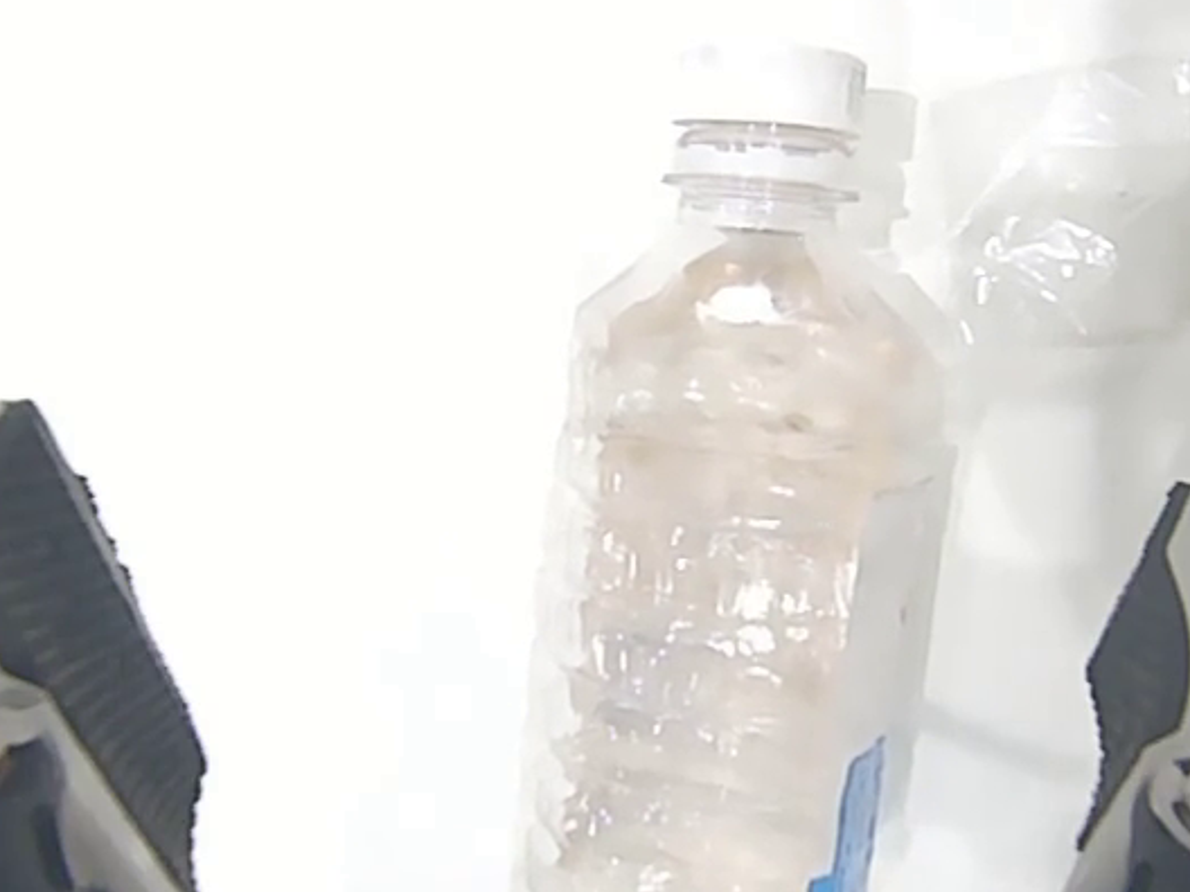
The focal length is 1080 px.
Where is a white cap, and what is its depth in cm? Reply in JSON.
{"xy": [726, 82], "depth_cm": 18.5}
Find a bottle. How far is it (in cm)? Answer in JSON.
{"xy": [747, 510], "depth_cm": 20.1}
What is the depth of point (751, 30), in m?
0.199
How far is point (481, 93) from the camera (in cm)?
21.6
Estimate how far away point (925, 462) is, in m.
0.197
